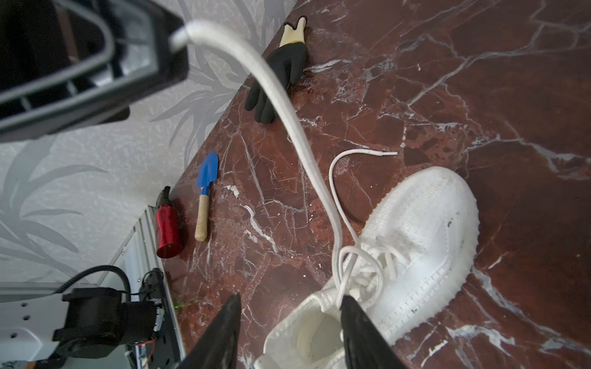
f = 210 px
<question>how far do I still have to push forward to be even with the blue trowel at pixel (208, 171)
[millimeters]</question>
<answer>389 mm</answer>
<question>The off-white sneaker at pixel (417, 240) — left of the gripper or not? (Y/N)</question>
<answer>N</answer>
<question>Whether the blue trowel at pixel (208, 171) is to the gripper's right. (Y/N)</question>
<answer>N</answer>
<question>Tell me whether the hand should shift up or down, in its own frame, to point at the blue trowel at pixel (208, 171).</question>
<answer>down</answer>
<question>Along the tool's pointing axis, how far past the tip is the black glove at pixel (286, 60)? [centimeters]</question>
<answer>41.1 cm</answer>
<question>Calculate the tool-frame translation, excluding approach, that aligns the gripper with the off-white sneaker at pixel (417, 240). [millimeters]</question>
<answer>125 mm right and 44 mm down</answer>
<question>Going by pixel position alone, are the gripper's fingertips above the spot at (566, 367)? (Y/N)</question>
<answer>Y</answer>
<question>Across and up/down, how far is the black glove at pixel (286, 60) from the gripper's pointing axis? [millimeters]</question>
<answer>2 mm right and 110 mm up</answer>
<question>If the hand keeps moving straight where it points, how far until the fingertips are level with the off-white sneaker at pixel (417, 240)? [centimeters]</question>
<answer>9.2 cm</answer>
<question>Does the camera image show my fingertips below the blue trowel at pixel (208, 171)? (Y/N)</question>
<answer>Y</answer>
